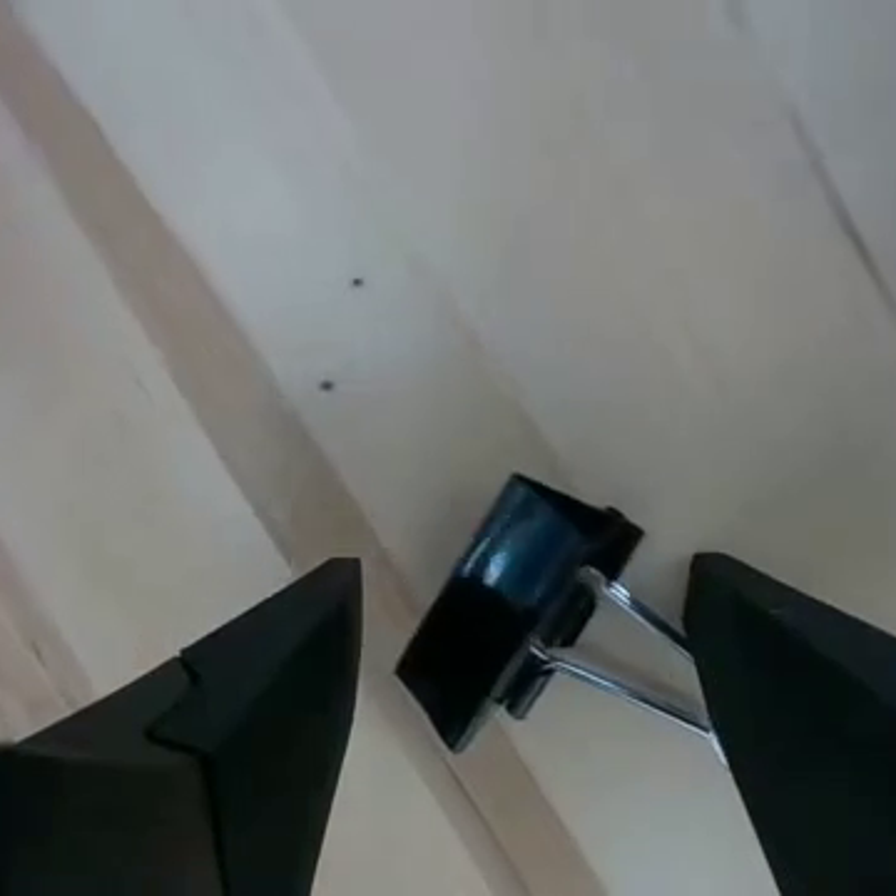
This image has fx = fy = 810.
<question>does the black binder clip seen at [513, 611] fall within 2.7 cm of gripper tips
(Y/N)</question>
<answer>Y.</answer>
